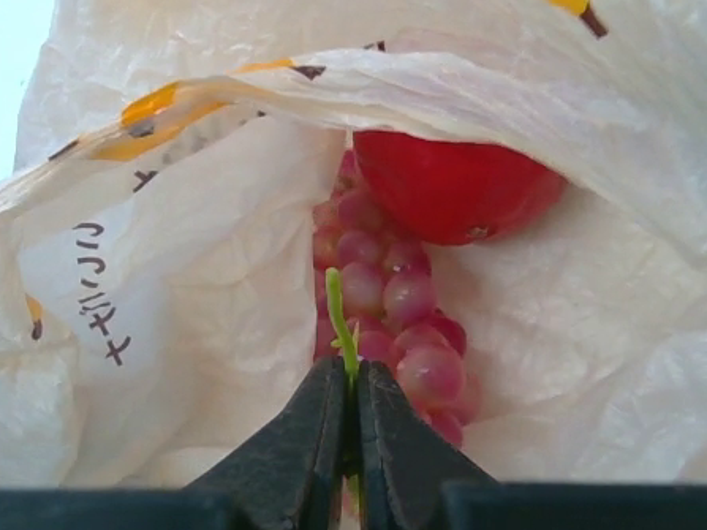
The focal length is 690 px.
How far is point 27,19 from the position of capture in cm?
44.4

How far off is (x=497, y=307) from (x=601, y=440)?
59 millimetres

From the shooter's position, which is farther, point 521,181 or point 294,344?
point 294,344

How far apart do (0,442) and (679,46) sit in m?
0.23

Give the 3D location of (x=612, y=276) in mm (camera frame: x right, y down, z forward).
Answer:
(93, 4, 244)

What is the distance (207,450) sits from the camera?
9.64 inches

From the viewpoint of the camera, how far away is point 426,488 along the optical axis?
78 mm

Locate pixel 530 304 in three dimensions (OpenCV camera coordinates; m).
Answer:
(0.065, 0.015, 0.250)

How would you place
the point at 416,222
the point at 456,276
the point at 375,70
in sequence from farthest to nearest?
the point at 456,276
the point at 416,222
the point at 375,70

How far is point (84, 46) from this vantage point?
229mm

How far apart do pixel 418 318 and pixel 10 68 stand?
353 millimetres

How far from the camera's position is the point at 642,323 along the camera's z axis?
0.23m

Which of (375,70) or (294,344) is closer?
(375,70)

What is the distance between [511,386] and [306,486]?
0.17m

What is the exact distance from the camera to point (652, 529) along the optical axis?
3.2cm

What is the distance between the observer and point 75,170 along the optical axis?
0.18m

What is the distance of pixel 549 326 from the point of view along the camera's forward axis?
0.24 metres
